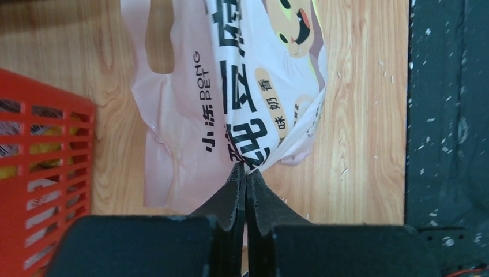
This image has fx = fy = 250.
How far do I shift left or right to line up with the bag at (231, 111)? Report lengths in meters. Tell me briefly. -> 0.007 m left to line up with the bag at (231, 111).
Along the gripper's pointing direction, how far is the fingertip plane from the bag at (231, 111)? Report lengths in meters. Answer in a sentence. -> The bag at (231, 111) is 0.009 m ahead.
